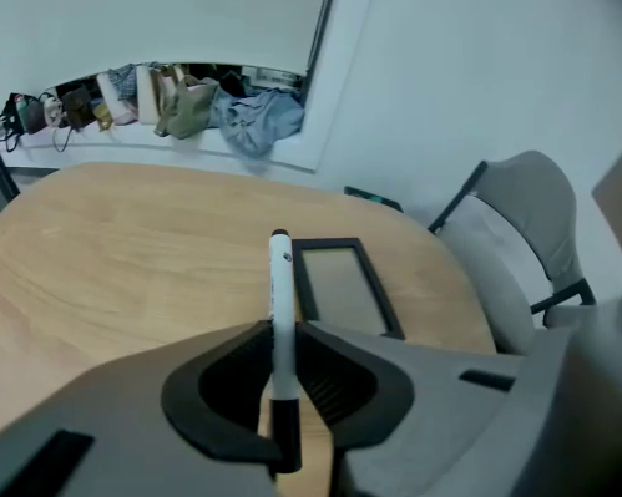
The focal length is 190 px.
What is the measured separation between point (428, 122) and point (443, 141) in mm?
117

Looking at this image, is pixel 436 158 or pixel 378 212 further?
pixel 436 158

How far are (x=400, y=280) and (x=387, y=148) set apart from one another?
62.5 cm

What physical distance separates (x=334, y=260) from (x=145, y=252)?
248 millimetres

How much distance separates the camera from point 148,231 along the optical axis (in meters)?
0.197

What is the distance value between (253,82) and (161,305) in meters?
1.296

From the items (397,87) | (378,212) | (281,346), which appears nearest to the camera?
(281,346)

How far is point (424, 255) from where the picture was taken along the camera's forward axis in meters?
0.337

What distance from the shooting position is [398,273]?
28.7 cm

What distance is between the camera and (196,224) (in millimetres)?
228

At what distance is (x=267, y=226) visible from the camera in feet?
0.872

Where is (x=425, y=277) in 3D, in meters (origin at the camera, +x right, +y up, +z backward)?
(0.194, -0.050, -0.301)

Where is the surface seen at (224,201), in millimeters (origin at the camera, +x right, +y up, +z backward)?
(-136, 75, -272)

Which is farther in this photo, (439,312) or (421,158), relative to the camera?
(421,158)

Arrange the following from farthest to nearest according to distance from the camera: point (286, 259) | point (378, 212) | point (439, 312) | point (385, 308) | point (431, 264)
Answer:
point (378, 212) → point (431, 264) → point (439, 312) → point (385, 308) → point (286, 259)

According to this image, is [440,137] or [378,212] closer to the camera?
[378,212]

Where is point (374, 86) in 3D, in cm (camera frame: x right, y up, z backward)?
(23.7, 54.2, -50.3)

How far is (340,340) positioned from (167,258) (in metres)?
0.214

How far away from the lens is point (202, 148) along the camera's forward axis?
616 millimetres

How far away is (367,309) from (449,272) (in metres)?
0.224

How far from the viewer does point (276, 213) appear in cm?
28.7

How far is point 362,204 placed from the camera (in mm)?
378

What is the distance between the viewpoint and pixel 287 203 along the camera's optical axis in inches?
12.21
